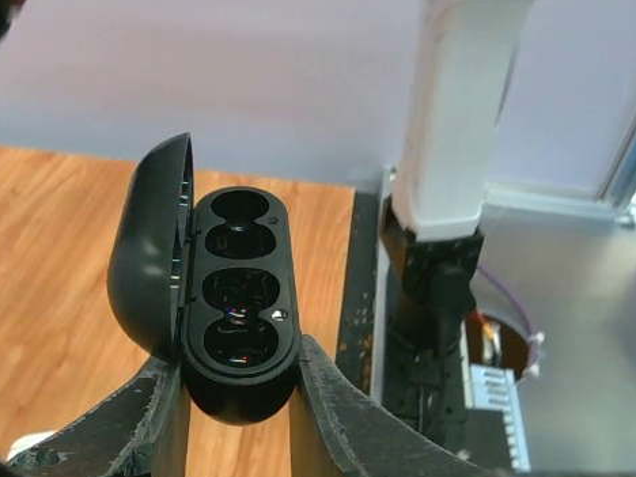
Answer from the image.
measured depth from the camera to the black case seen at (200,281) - 5.0 inches
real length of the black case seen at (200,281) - 2.5 inches
